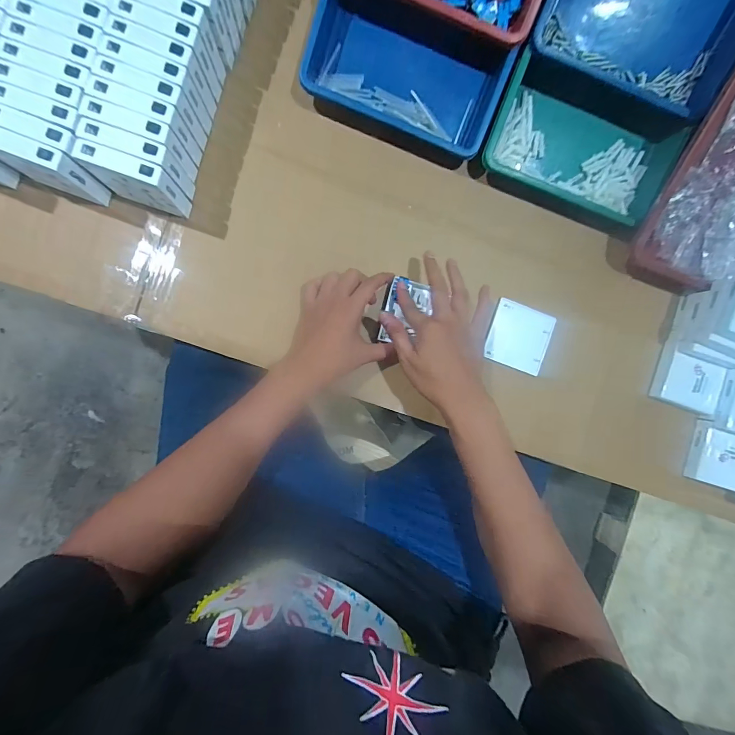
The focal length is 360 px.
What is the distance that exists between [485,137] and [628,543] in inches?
56.80

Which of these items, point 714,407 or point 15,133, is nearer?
point 15,133

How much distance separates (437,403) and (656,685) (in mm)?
1700

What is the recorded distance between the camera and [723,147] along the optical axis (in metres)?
0.448

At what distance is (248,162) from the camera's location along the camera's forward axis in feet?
1.493

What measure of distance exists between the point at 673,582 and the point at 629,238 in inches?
55.96

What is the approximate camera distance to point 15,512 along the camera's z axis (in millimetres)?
1101

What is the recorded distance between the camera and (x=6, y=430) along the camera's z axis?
1.115 meters

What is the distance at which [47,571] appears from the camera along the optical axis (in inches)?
10.83

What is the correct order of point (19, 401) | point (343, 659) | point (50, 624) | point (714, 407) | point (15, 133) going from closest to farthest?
point (343, 659) < point (50, 624) < point (15, 133) < point (714, 407) < point (19, 401)

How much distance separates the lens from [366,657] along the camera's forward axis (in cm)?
22.9

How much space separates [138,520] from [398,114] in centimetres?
54.3

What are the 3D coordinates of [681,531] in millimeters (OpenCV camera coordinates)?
(1091, 570, 1239)

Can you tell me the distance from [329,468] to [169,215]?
14.81 inches

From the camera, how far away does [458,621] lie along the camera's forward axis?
1.224ft

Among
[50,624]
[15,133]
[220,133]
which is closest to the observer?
[50,624]

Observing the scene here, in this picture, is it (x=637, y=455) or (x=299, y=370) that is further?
(x=637, y=455)

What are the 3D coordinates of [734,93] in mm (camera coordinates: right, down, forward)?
(426, -319, 414)

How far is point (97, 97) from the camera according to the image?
36.2 centimetres

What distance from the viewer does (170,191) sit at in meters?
0.395

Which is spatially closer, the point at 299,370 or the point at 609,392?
the point at 299,370

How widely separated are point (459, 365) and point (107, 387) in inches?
47.93

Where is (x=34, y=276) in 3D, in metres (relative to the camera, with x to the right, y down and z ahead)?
(-0.416, -0.114, 0.445)
